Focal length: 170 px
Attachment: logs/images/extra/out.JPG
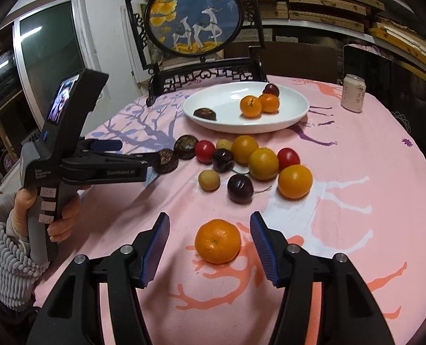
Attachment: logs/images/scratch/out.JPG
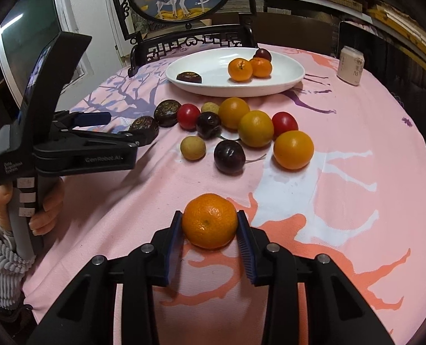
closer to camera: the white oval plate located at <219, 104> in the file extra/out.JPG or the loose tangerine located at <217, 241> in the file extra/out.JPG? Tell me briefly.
The loose tangerine is closer.

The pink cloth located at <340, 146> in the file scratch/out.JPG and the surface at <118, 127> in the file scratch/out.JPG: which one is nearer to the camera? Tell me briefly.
the pink cloth located at <340, 146> in the file scratch/out.JPG

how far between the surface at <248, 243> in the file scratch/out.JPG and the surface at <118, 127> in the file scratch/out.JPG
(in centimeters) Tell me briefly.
24.4 centimeters or so.

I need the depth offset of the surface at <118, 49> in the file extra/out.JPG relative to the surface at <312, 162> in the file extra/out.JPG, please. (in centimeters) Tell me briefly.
Around 77.3 centimeters, I think.

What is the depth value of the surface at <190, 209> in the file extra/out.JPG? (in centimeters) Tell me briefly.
Close to 18.7 centimeters.

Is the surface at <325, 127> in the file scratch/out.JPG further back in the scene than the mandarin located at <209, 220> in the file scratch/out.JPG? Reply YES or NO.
YES

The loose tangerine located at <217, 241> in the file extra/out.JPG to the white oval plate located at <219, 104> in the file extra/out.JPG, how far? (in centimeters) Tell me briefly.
Roughly 33.6 centimeters.

